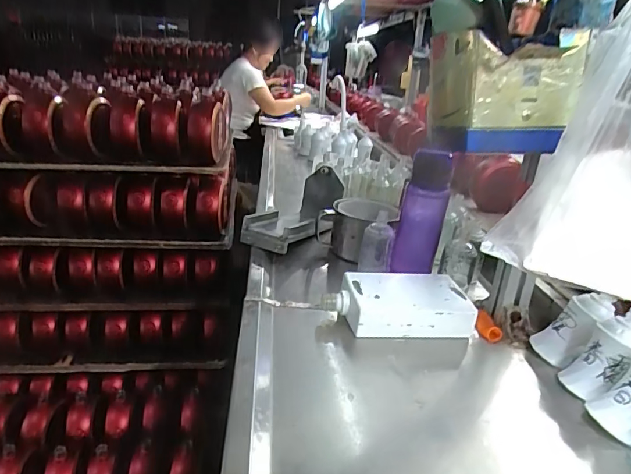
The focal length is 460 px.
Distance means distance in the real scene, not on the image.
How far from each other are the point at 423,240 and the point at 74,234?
763mm

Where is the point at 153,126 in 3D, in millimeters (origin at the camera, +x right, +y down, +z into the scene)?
(-356, -243, 986)

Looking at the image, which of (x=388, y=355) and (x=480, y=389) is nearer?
(x=388, y=355)

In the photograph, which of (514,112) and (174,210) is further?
(174,210)

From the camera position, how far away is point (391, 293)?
0.661 metres

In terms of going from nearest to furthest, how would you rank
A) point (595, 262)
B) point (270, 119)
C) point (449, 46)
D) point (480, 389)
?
1. point (595, 262)
2. point (449, 46)
3. point (480, 389)
4. point (270, 119)

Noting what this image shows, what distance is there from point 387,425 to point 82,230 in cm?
76.4

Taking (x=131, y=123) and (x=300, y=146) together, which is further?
(x=300, y=146)

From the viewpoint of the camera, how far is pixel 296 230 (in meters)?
0.872

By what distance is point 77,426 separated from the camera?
1.018 meters

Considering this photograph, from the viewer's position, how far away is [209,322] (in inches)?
45.34

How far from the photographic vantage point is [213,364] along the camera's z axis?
1.171 meters

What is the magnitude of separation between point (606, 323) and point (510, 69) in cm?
33.1

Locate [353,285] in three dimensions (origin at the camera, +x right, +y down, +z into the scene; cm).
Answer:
(5.5, 7.1, 67.4)

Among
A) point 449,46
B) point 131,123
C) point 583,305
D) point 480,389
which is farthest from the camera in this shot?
point 131,123

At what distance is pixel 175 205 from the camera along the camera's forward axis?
3.305 ft

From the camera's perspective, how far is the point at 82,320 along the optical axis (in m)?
1.131

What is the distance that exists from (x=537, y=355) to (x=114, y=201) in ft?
2.796

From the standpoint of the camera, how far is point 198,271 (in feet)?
3.683

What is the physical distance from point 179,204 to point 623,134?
0.816m

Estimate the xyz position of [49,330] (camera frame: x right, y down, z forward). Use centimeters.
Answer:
(-67.9, 23.8, 113.8)

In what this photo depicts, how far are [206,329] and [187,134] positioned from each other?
1.606ft

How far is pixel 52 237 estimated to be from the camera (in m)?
1.010
